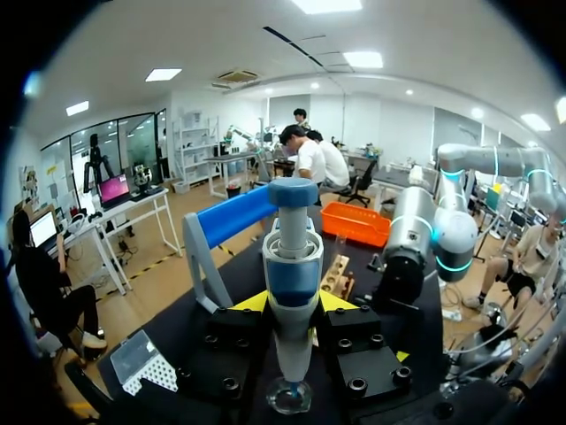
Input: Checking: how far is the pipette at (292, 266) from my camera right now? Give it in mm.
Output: approximately 74 mm
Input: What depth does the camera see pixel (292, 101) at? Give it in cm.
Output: approximately 508.2 cm
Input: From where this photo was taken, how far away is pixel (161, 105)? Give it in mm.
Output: approximately 3419 mm
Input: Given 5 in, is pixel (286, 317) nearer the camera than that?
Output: yes
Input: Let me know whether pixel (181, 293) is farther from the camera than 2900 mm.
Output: no
